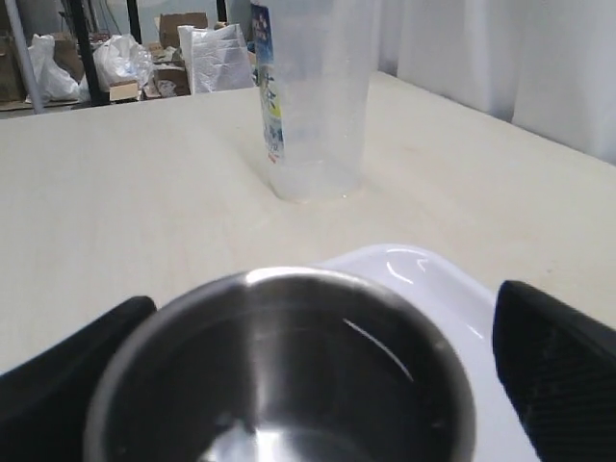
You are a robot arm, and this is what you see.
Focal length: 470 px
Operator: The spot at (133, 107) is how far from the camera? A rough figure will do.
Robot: Looks like 513 mm.
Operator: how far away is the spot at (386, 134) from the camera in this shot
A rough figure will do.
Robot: Its depth is about 439 mm.
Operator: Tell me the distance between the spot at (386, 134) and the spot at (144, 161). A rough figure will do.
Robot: Around 214 mm.
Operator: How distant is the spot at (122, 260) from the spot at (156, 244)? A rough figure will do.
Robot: Somewhere around 21 mm.
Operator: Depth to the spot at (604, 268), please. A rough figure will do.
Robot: About 261 mm.
